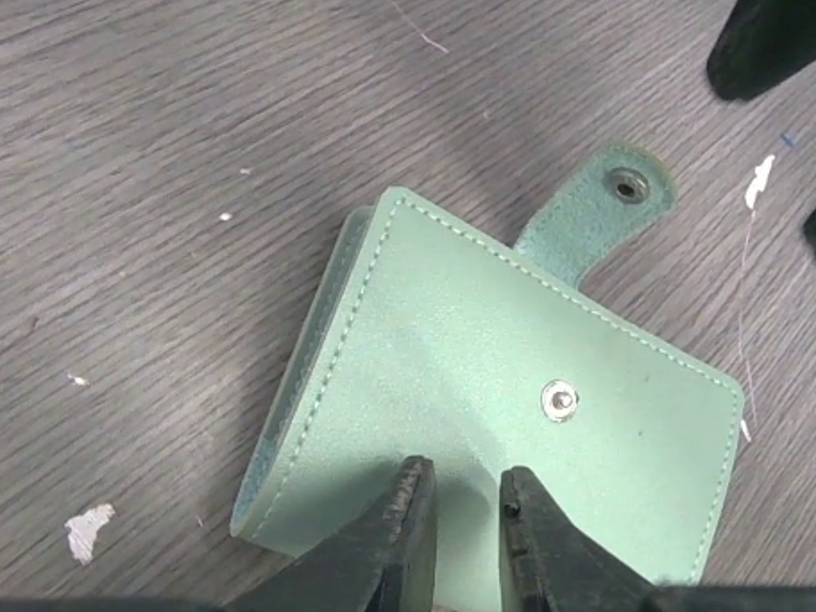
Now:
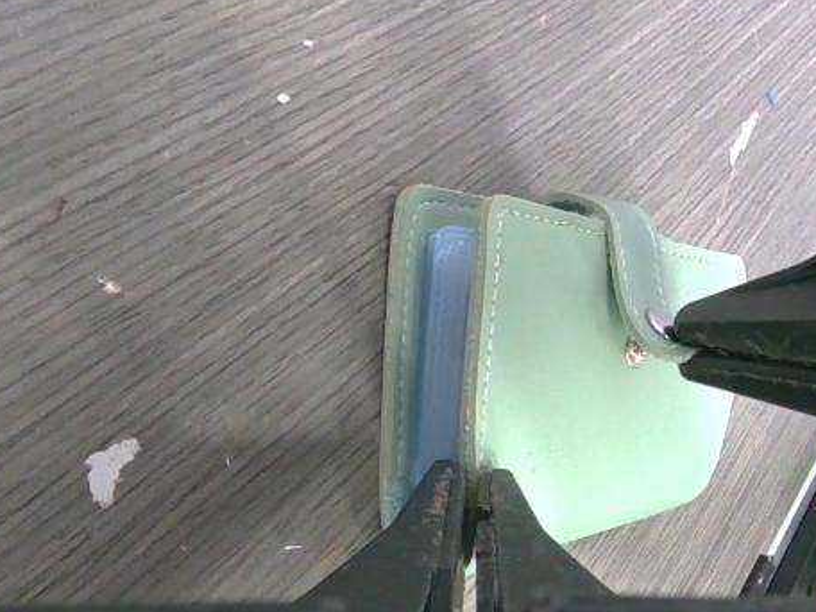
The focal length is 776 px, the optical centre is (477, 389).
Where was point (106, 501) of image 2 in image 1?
[85, 559]
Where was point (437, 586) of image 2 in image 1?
on the gripper
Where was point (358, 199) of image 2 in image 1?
[309, 288]
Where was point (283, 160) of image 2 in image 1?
[230, 264]
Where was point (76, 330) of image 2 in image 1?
[51, 417]
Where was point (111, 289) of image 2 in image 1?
[81, 382]
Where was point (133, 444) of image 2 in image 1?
[107, 509]
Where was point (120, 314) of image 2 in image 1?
[90, 401]
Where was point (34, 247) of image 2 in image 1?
[14, 356]
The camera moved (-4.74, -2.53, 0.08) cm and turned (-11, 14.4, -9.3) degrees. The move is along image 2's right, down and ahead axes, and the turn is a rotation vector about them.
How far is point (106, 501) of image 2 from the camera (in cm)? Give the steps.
Match in image 1: (85, 559)
Lens distortion: small
Without the rotation = (85, 559) rotated by (11, -14.4, 9.3) degrees = (-207, 331)
Disparity in x = -207 - 106 = -313 px
Pixels from centre = -207 - 477 = -684 px
Depth = (focal length * move right - pixels from centre * move ahead) / disparity = (776 * (-4.74) - (-684) * 0.08) / (-313) = (-3678.24 - (-54.72)) / (-313) = -3623.52 / (-313) = 11.6 cm
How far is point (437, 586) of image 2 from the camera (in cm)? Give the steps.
Match in image 1: it moves with the camera, so can't triangulate
Depth by eye: about 8.8 cm
